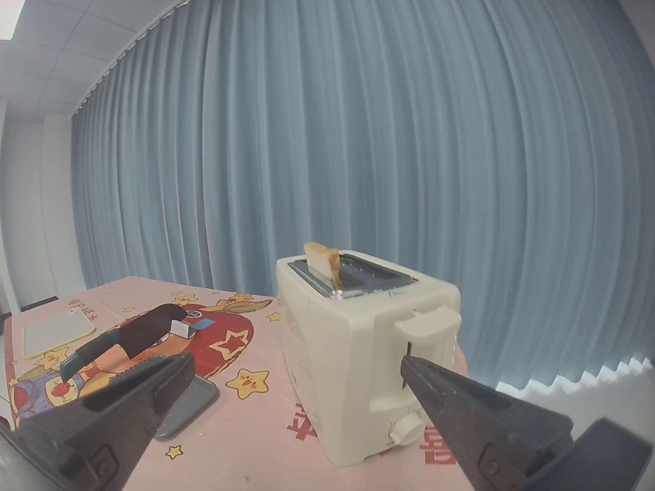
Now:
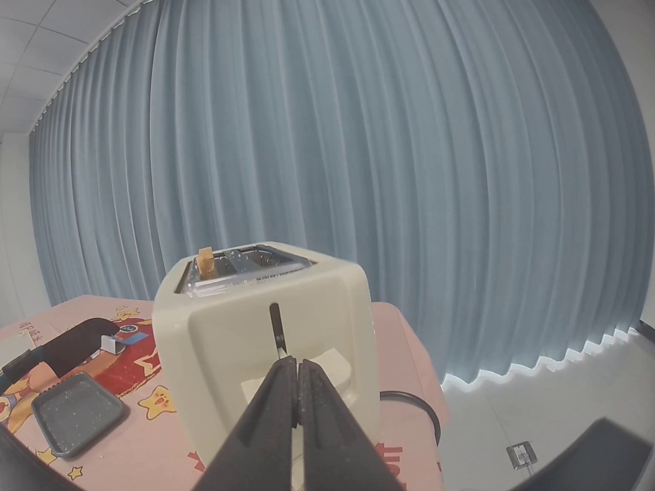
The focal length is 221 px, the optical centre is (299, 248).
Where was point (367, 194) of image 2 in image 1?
[413, 204]
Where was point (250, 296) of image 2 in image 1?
[402, 305]
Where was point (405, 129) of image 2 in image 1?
[454, 143]
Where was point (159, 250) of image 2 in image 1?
[205, 239]
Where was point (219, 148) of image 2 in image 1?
[272, 147]
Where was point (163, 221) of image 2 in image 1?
[211, 212]
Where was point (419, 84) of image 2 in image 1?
[469, 100]
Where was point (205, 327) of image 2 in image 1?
[379, 325]
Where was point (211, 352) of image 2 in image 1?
[378, 341]
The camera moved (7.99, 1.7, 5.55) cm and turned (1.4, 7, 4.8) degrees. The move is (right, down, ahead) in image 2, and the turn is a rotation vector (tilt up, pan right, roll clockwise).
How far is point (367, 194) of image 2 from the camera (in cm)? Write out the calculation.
In image 1: (413, 204)
Lens distortion: too large to triangulate
Estimated depth ~ 86.9 cm
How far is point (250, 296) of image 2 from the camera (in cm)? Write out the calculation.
In image 1: (402, 305)
Lens distortion: too large to triangulate
Estimated depth ~ 9.7 cm
